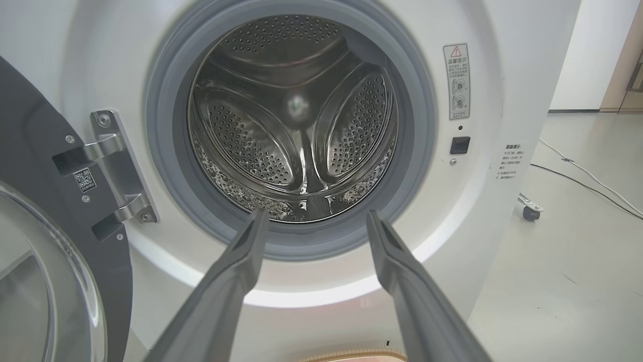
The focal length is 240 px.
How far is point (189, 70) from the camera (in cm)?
25.0
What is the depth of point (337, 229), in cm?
37.3
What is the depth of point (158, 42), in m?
0.232
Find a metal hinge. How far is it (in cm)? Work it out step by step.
Location: (106, 151)
Endpoints: (91, 112), (132, 217)
Apparent span = √((132 - 91)² + (217 - 112)²) = 113 px
Actual span ≈ 12.2 cm
Depth = focal length × actual span / apparent span = 240 × 12.2 / 113 = 25.9 cm
